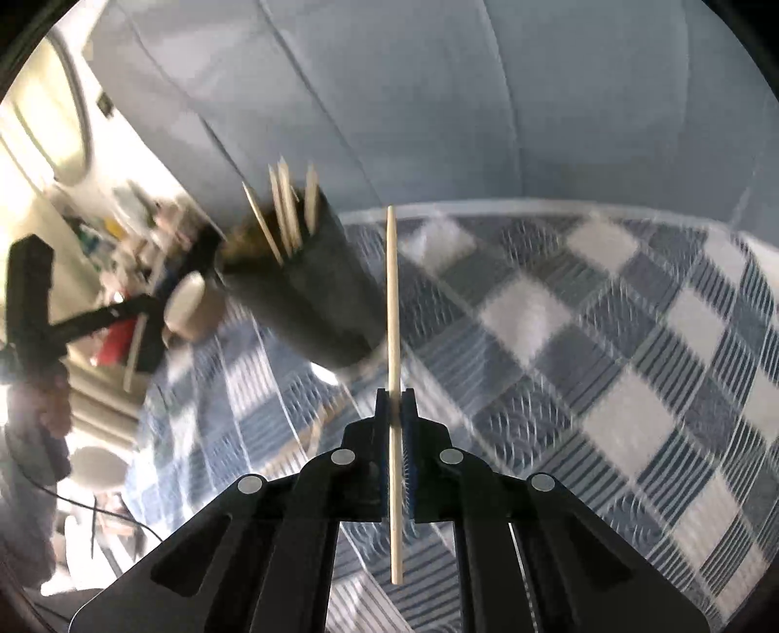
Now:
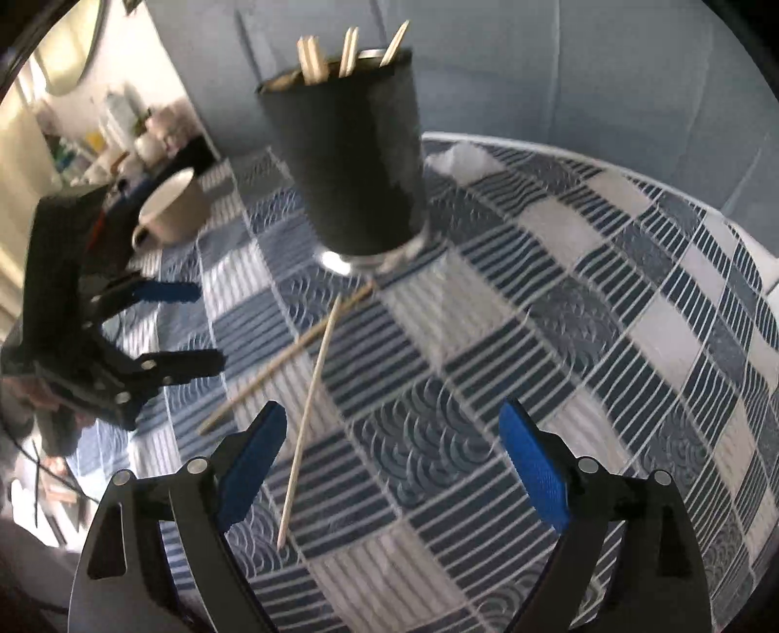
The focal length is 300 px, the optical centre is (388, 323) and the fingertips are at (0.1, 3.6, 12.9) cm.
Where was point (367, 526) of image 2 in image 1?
[345, 571]
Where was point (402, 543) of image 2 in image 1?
[367, 586]
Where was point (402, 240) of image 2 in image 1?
[366, 354]
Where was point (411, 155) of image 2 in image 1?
[357, 289]
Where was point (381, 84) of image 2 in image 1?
[298, 269]
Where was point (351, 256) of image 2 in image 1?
[329, 367]
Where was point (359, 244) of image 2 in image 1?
[330, 362]
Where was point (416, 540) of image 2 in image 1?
[375, 585]
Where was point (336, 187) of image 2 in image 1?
[302, 331]
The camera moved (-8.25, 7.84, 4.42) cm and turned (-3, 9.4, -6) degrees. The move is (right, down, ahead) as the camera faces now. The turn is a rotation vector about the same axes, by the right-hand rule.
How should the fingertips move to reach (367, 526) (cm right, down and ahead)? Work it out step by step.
In image 1: (345, 571)
Lens distortion: too large to triangulate
Depth ≈ 15.5 cm
Right of the camera ≈ -1.3 cm
Down from the camera ≈ 12.6 cm
Offset = (right, down, depth) − fingertips = (-1.3, 12.6, 15.5) − (0.1, 3.6, 12.9) = (-1.4, 9.0, 2.6) cm
Is that point where the fingertips would close? no
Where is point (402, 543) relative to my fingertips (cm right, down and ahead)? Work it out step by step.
In image 1: (367, 586)
Lens distortion: too large to triangulate
Depth ≈ 14.7 cm
Right of the camera ≈ 0.9 cm
Down from the camera ≈ 13.5 cm
Offset = (right, down, depth) − fingertips = (0.9, 13.5, 14.7) − (0.1, 3.6, 12.9) = (0.8, 9.9, 1.8) cm
Is that point where the fingertips would close? no
